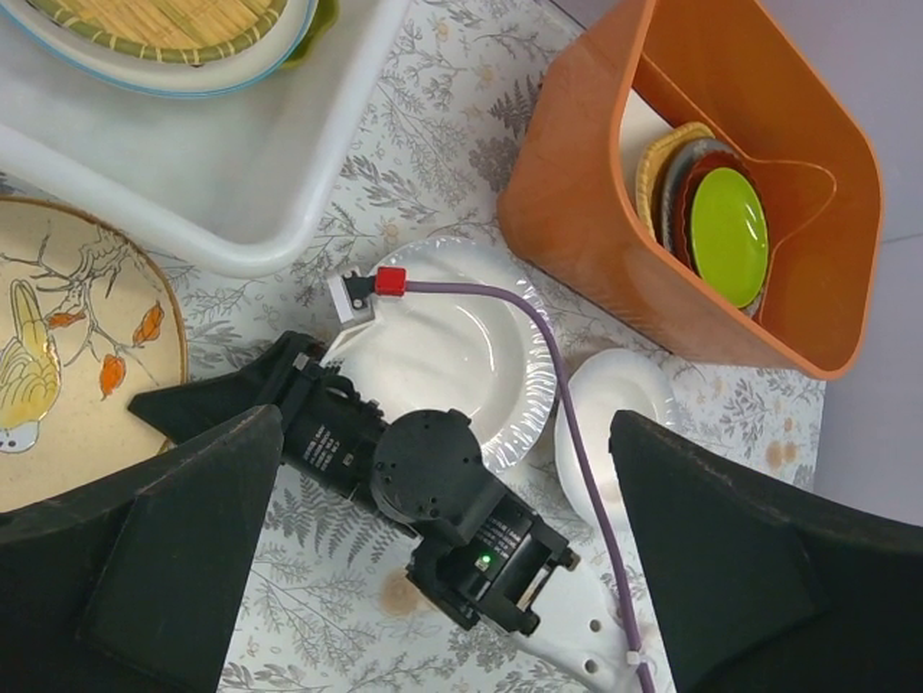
How far do the fingertips need to slide left or right to match up with the white plate located at column 469, row 354 (cm)?
Answer:
Something like 1.7 centimeters to the right.
how far is the white plate located at column 469, row 354 in front of gripper along the direction its pointing
(in cm)
Answer:
24.2 centimeters in the pointing direction.
